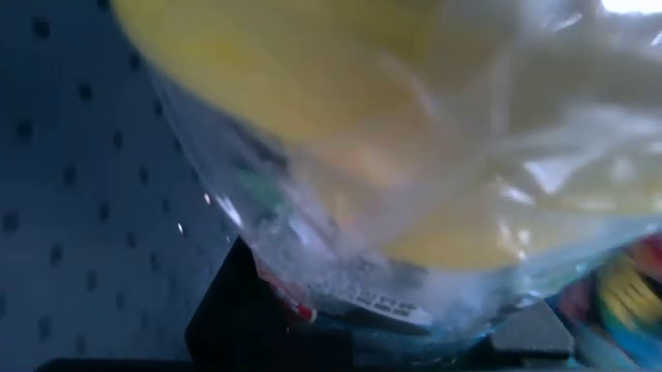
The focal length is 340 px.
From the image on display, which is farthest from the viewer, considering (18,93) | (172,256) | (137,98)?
(172,256)

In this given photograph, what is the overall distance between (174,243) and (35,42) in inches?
4.62

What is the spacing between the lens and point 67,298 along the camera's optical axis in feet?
0.490

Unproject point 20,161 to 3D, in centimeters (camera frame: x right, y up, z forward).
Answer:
(-10.6, 1.0, 11.8)

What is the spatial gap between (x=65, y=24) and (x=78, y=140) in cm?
4.1

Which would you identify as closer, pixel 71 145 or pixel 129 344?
pixel 71 145

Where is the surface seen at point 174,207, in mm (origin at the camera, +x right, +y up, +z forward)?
(-85, -8, 190)

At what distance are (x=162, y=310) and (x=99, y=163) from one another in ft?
0.346

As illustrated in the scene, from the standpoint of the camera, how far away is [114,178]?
0.152 metres

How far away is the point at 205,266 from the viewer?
234 millimetres

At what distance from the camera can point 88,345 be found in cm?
16.6

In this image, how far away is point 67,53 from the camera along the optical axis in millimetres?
121

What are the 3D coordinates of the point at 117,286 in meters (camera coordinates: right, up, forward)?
(-0.105, -0.048, 0.172)

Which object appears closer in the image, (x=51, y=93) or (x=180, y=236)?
(x=51, y=93)

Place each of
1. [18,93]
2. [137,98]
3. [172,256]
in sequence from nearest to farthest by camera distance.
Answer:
[18,93] < [137,98] < [172,256]

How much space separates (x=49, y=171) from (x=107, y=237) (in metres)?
0.042

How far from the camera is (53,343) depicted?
0.150m

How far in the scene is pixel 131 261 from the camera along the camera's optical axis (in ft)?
0.574

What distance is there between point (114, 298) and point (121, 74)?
0.108 metres

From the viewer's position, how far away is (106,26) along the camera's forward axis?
13.0 centimetres

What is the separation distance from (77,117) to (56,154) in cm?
1.6

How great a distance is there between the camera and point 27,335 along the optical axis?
13.9 cm

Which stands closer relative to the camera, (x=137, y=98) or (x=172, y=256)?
(x=137, y=98)
